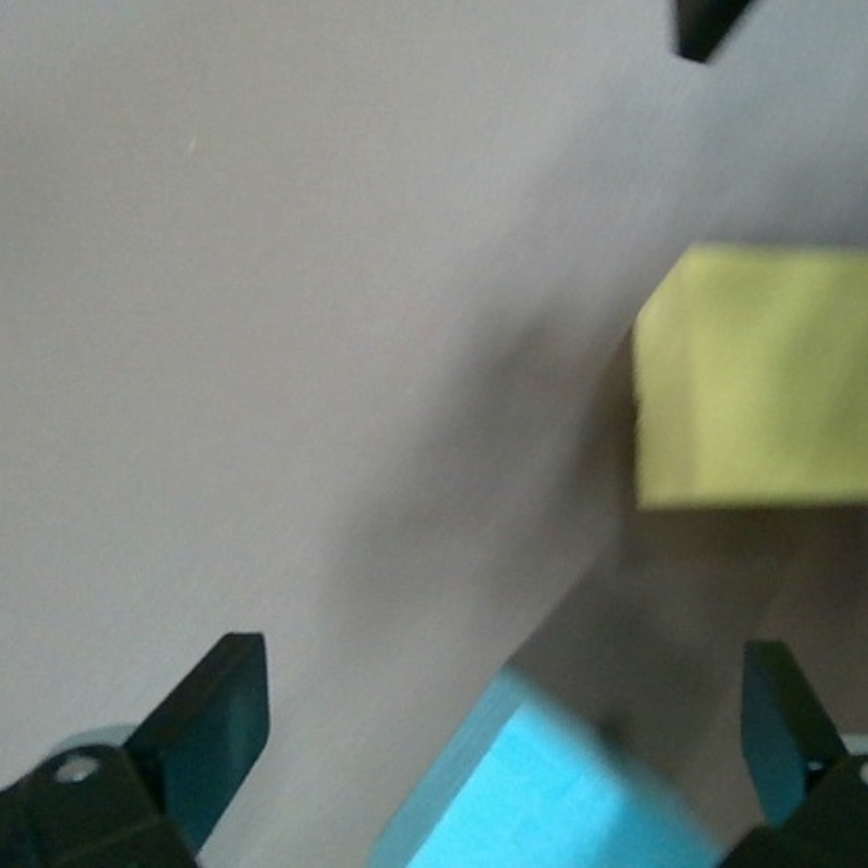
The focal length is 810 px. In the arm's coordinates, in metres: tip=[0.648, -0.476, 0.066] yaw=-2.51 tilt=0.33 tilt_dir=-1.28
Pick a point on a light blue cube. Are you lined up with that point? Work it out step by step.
Light blue cube: at (541, 798)
Spot straight below the gripper: (495, 646)
Gap right in the image ~ 0.008 m
Gap up in the image ~ -0.027 m
Image right, in the arm's axes = (cos(yaw), sin(yaw)) = (cos(-2.51), sin(-2.51)) = (-0.807, -0.590)
Image up, in the arm's axes = (-sin(yaw), cos(yaw)) = (0.590, -0.807)
Move = gap right * image right + gap up * image up = 0.008 * (-0.807, -0.590) + (-0.027) * (0.590, -0.807) = (-0.022, 0.017) m
Target = tip + move = (0.648, -0.476) + (-0.022, 0.017) = (0.626, -0.459) m
Distance to move = sqrt((-0.022)**2 + 0.017**2) = 0.028 m
Lined up (within 0.02 m)? 0.028 >= 0.02, so no
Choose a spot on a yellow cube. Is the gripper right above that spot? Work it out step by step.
Yellow cube: at (785, 374)
Spot straight below the gripper: (495, 646)
Gap right in the image ~ 0.068 m
Gap up in the image ~ 0.066 m
Image right, in the arm's axes = (cos(yaw), sin(yaw)) = (cos(-2.51), sin(-2.51)) = (-0.807, -0.590)
Image up, in the arm's axes = (-sin(yaw), cos(yaw)) = (0.590, -0.807)
Move = gap right * image right + gap up * image up = 0.068 * (-0.807, -0.590) + 0.066 * (0.590, -0.807) = (-0.016, -0.093) m
Target = tip + move = (0.648, -0.476) + (-0.016, -0.093) = (0.632, -0.569) m
Distance to move = sqrt((-0.016)**2 + (-0.093)**2) = 0.094 m
Lined up (within 0.02 m)? 0.094 >= 0.02, so no
